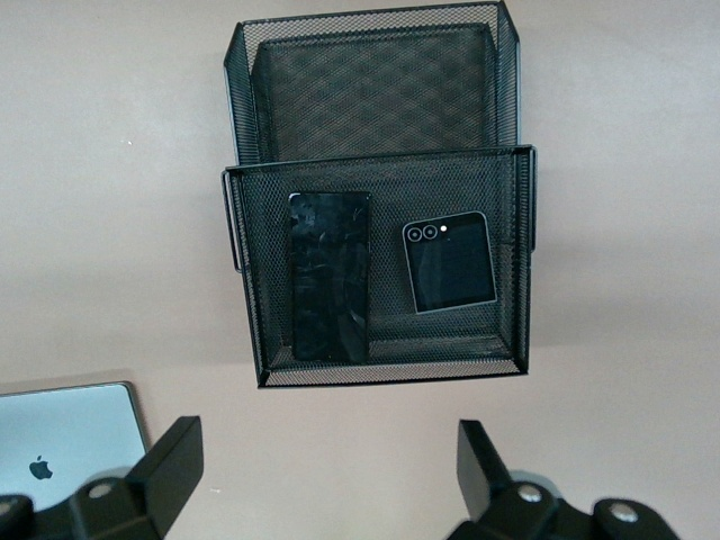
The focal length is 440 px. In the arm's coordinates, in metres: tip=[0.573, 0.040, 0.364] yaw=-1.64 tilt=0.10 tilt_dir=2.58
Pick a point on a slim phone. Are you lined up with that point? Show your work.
Slim phone: at (330, 276)
Going straight down, the gripper lands at: (359, 288)
Gap right in the image ≈ -0.026 m
Gap up in the image ≈ 0.011 m
Image right, in the arm's axes = (cos(yaw), sin(yaw)) = (cos(-1.64), sin(-1.64)) = (-0.069, -0.998)
Image up, in the arm's axes = (-sin(yaw), cos(yaw)) = (0.998, -0.069)
Move = gap right × image right + gap up × image up = -0.026 × (-0.069, -0.998) + 0.011 × (0.998, -0.069) = (0.013, 0.025) m
Goal = tip + move = (0.573, 0.040) + (0.013, 0.025) = (0.586, 0.065) m
Length of the move = √(0.013² + 0.025²) = 0.028 m
Lined up (within 0.02 m)? 0.028 ≥ 0.02, so no
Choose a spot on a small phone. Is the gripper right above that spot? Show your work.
Small phone: at (450, 262)
Going straight down, the gripper lands at: (359, 288)
Gap right in the image ≈ 0.079 m
Gap up in the image ≈ 0.023 m
Image right, in the arm's axes = (cos(yaw), sin(yaw)) = (cos(-1.64), sin(-1.64)) = (-0.069, -0.998)
Image up, in the arm's axes = (-sin(yaw), cos(yaw)) = (0.998, -0.069)
Move = gap right × image right + gap up × image up = 0.079 × (-0.069, -0.998) + 0.023 × (0.998, -0.069) = (0.018, -0.080) m
Goal = tip + move = (0.573, 0.040) + (0.018, -0.080) = (0.591, -0.040) m
Length of the move = √(0.018² + (-0.080)²) = 0.082 m
Lined up (within 0.02 m)? 0.082 ≥ 0.02, so no
